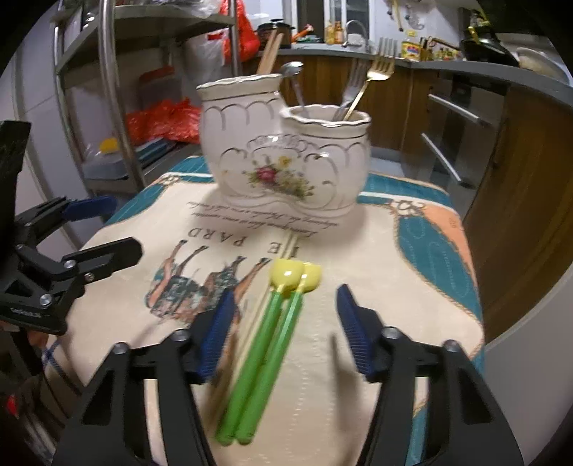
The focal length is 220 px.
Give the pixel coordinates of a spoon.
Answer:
(295, 84)

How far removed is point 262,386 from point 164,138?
60.5 centimetres

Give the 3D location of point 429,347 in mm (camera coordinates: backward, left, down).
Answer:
(-67, -57, 45)

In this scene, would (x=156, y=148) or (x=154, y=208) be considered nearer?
(x=154, y=208)

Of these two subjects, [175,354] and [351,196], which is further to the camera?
[351,196]

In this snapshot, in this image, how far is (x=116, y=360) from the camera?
53 mm

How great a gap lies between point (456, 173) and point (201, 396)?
2.723 feet

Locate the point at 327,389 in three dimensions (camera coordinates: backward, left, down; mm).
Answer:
(-106, -24, 90)

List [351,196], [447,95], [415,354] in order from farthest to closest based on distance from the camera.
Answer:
[447,95] > [351,196] > [415,354]

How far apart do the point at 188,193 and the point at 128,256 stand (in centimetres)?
17.2

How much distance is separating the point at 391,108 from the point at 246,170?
1.51 m

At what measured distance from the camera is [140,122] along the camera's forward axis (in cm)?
46.6

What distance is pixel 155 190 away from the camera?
274mm

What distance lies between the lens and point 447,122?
627 mm

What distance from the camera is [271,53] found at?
0.570ft

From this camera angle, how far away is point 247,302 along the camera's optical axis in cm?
15.3

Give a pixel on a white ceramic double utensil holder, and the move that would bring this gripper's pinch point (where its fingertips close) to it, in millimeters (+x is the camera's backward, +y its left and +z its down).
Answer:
[282,158], offset (-56, 5, -105)

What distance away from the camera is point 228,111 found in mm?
162

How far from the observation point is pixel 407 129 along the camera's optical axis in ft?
4.06
